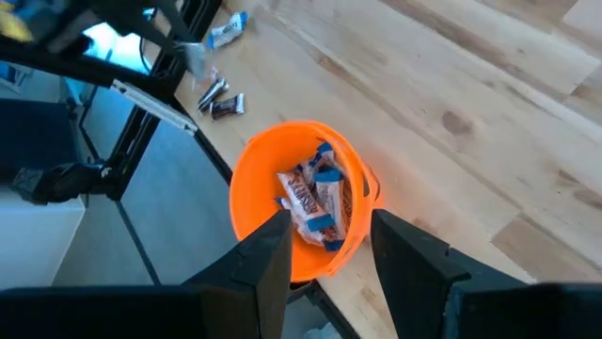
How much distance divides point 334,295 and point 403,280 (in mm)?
330

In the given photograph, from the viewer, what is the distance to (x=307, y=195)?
0.340 metres

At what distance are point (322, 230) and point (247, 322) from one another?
0.918 feet

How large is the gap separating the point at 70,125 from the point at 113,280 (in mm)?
1568

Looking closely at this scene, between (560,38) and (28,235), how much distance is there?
11.480ft

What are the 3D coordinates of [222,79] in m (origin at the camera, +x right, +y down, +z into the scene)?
(-0.142, -0.152, 0.514)

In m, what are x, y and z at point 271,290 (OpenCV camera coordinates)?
(-0.008, 0.028, 0.071)

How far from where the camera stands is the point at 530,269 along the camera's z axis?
0.908ft

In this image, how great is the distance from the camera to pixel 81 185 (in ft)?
1.990

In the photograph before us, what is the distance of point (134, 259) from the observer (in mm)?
2244

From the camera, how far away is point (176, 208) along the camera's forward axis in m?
1.993

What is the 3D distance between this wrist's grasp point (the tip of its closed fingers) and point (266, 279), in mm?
48

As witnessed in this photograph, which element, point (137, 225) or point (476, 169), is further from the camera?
point (137, 225)

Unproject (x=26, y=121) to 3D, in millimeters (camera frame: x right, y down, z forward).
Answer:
(-2446, -425, 2640)

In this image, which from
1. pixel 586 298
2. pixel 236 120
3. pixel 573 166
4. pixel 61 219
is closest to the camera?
pixel 586 298

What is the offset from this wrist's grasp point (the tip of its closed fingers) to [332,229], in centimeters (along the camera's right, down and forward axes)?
(1.8, 4.8, 23.1)

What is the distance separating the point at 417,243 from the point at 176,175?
213.2 cm

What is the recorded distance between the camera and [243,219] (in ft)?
1.076

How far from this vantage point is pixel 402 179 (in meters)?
0.346

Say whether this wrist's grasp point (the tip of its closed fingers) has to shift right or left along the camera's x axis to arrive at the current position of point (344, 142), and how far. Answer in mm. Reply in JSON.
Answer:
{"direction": "right", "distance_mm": 24}

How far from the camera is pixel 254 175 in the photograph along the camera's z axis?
1.118ft

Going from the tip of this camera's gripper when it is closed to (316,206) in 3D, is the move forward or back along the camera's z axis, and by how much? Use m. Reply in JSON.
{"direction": "forward", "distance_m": 0.225}

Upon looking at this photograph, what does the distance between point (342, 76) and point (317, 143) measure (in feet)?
0.375

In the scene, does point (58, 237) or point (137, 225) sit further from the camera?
point (58, 237)

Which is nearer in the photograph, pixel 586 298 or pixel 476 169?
pixel 586 298

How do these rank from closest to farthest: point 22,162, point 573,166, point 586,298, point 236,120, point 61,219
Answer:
point 586,298, point 573,166, point 236,120, point 22,162, point 61,219

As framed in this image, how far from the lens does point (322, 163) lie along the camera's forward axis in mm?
346
